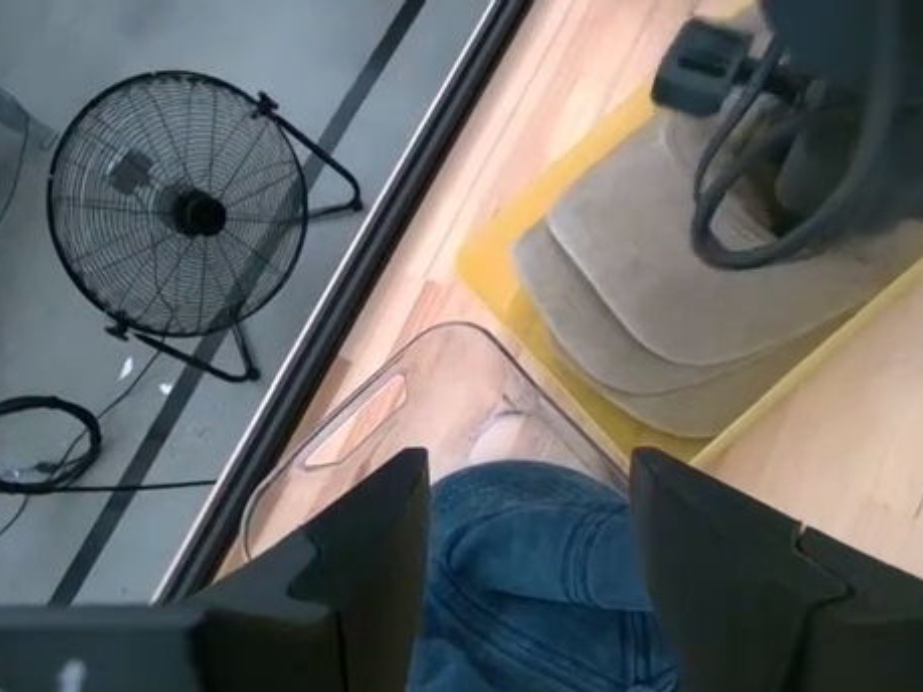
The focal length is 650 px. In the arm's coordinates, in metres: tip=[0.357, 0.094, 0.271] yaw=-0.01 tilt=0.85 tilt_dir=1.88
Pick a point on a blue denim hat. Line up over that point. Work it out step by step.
Blue denim hat: at (527, 602)
Spot straight below the gripper: (673, 616)
Error right in the picture: about -0.056 m
Error up in the picture: about 0.001 m
Picture right, in the arm's axes = (cos(yaw), sin(yaw)) = (cos(-0.01), sin(-0.01)) = (1.000, -0.010)
Picture up, in the arm's axes = (-sin(yaw), cos(yaw)) = (0.010, 1.000)
Move = error right * picture right + error up * picture up = -0.056 * (1.000, -0.010) + 0.001 * (0.010, 1.000) = (-0.056, 0.002) m
Goal = tip + move = (0.357, 0.094) + (-0.056, 0.002) = (0.301, 0.096) m
Distance to move = sqrt((-0.056)^2 + 0.002^2) = 0.056 m
Lined up before moving (within 0.02 m)? 0.056 >= 0.02, so no
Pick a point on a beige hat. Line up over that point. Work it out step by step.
Beige hat: at (670, 302)
Spot straight below the gripper: (673, 616)
Error right in the picture: about 0.023 m
Error up in the picture: about 0.138 m
Picture right, in the arm's axes = (cos(yaw), sin(yaw)) = (cos(-0.01), sin(-0.01)) = (1.000, -0.010)
Picture up, in the arm's axes = (-sin(yaw), cos(yaw)) = (0.010, 1.000)
Move = error right * picture right + error up * picture up = 0.023 * (1.000, -0.010) + 0.138 * (0.010, 1.000) = (0.024, 0.138) m
Goal = tip + move = (0.357, 0.094) + (0.024, 0.138) = (0.381, 0.232) m
Distance to move = sqrt(0.024^2 + 0.138^2) = 0.140 m
Lined up before moving (within 0.02 m)? 0.140 >= 0.02, so no
